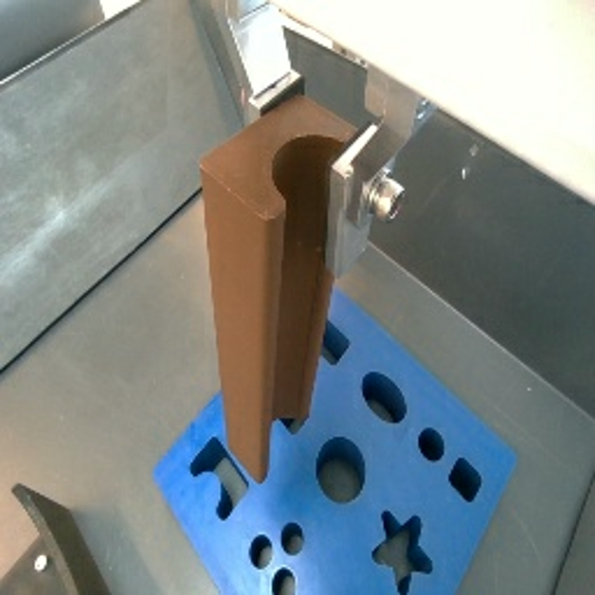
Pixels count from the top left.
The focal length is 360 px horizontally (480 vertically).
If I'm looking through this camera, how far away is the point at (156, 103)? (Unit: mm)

514

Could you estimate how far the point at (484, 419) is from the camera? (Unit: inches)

15

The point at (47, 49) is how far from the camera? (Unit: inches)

20

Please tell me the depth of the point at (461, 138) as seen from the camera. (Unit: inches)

14

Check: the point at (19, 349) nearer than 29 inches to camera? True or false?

True.

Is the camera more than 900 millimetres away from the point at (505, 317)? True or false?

False.

